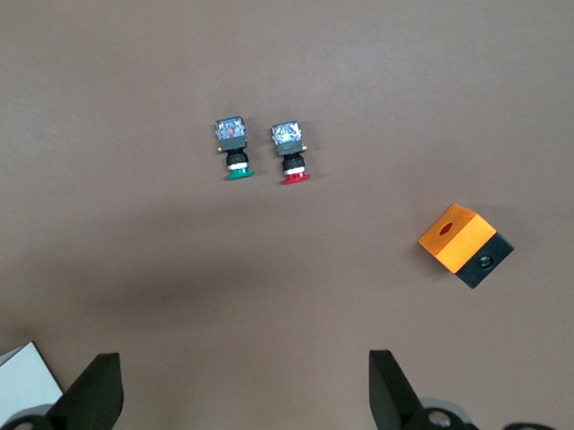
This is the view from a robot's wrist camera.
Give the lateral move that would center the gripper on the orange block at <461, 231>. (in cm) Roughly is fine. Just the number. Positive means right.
24
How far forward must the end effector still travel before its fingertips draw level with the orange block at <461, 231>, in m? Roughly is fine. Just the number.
0.34
